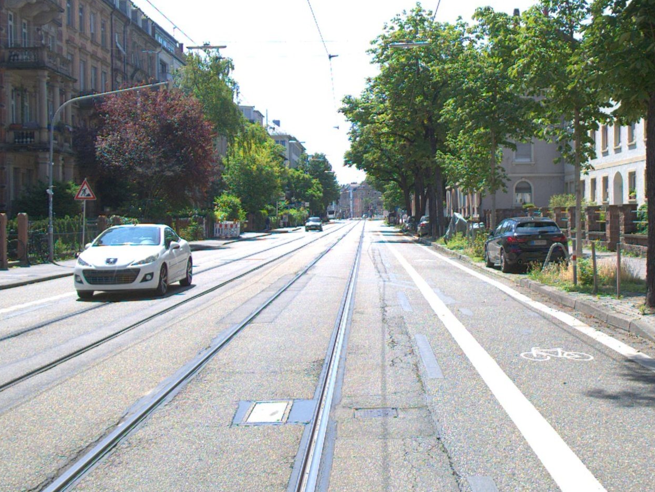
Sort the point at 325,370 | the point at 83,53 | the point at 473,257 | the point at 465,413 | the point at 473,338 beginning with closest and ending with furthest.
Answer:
the point at 465,413 → the point at 325,370 → the point at 473,338 → the point at 473,257 → the point at 83,53

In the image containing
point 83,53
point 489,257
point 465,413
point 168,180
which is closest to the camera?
point 465,413

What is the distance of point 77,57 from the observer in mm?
52086

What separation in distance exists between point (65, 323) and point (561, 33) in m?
12.0

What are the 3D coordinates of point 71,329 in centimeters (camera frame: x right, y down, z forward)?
(-338, 105, 1152)

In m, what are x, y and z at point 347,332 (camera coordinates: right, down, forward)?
(0.24, 1.01, 10.48)

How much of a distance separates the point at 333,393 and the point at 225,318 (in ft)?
18.3

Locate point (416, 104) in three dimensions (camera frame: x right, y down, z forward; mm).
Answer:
(6266, -9544, 59175)

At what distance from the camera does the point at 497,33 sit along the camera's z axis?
18477 mm

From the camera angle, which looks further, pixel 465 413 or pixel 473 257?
pixel 473 257

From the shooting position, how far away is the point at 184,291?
55.4 ft

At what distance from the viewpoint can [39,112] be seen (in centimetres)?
4538

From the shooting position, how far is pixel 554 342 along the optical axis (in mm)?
9625

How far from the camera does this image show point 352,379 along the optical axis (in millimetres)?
7575

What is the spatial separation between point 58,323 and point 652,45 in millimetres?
9000

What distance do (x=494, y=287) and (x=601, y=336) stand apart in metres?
7.02

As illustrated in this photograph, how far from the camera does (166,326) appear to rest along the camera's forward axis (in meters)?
11.5

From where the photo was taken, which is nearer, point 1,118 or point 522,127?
point 522,127

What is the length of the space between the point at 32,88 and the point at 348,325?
3809 cm

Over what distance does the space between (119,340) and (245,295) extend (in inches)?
220

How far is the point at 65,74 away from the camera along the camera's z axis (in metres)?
43.7

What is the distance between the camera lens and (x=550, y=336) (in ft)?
33.1

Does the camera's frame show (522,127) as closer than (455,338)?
No
